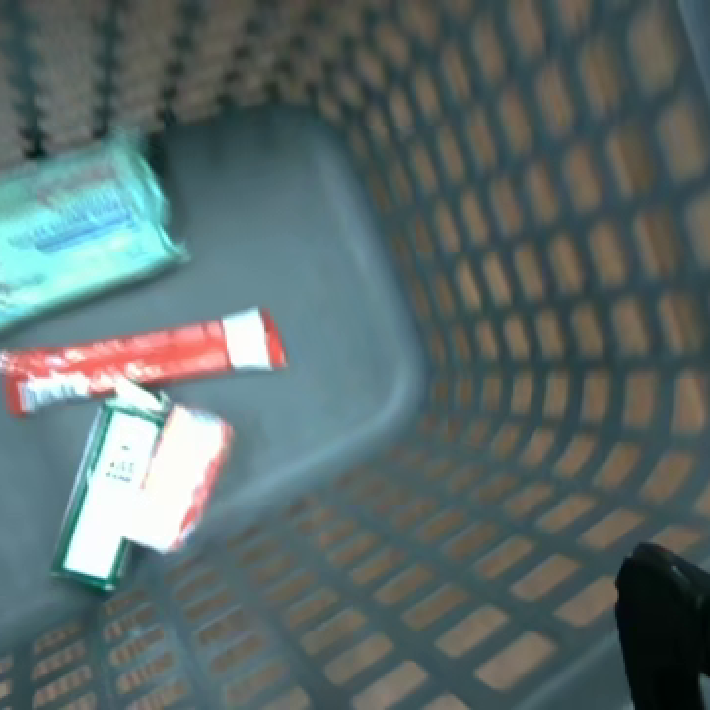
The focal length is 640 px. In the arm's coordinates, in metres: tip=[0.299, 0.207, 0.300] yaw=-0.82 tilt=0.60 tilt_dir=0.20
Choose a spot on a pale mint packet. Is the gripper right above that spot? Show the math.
Pale mint packet: pixel (42, 235)
Where the gripper would land: (127, 437)
Offset right in the picture ~ -0.046 m
Offset up in the picture ~ 0.103 m
Picture right, in the arm's axes = (cos(yaw), sin(yaw)) = (cos(-0.82), sin(-0.82)) = (0.682, -0.731)
Picture up, in the arm's axes = (-sin(yaw), cos(yaw)) = (0.731, 0.682)
Move = offset right * picture right + offset up * picture up = -0.046 * (0.682, -0.731) + 0.103 * (0.731, 0.682) = (0.044, 0.104) m
New position = tip + move = (0.299, 0.207) + (0.044, 0.104) = (0.343, 0.311) m
Distance to move = sqrt(0.044**2 + 0.104**2) = 0.113 m
Lined up (within 0.02 m)? 0.113 >= 0.02, so no
